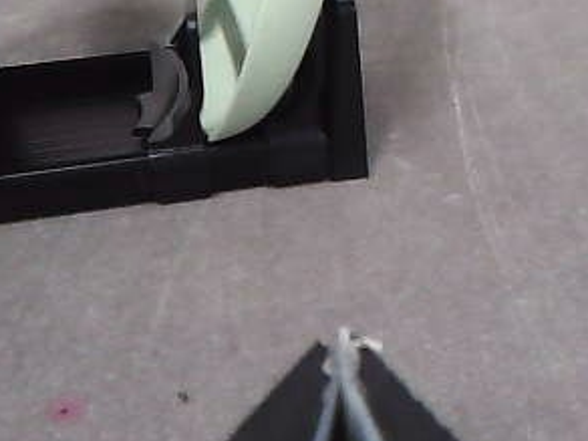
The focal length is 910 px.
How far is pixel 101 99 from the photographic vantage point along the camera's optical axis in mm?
458

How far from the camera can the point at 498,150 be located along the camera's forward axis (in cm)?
39.6

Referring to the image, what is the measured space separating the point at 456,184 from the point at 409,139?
1.64 inches

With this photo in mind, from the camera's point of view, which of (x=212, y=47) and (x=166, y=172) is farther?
(x=212, y=47)

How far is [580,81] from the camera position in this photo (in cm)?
43.9

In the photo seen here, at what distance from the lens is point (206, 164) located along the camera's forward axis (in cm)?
37.9

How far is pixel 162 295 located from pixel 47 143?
0.423 ft

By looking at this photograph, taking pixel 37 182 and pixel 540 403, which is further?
pixel 37 182

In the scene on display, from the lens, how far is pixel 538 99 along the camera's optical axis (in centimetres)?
42.8

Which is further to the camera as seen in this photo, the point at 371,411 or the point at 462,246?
the point at 462,246

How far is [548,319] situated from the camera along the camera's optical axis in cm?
30.6

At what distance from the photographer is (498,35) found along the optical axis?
1.609 ft

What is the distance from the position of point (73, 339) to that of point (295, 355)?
78 millimetres

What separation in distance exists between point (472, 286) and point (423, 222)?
0.140ft

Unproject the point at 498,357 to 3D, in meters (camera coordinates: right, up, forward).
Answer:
(0.067, -0.045, 0.294)

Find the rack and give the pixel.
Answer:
(75,150)

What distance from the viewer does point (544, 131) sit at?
1.329 feet

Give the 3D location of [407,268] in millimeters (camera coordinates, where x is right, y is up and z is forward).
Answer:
(42, -18, 335)
